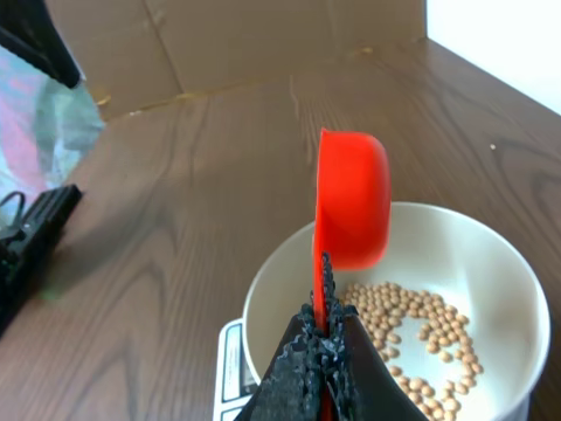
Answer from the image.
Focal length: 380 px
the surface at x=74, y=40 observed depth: 87.4 cm
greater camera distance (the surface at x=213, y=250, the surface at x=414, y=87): the surface at x=414, y=87
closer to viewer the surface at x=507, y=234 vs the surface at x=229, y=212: the surface at x=507, y=234
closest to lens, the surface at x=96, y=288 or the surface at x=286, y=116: the surface at x=96, y=288
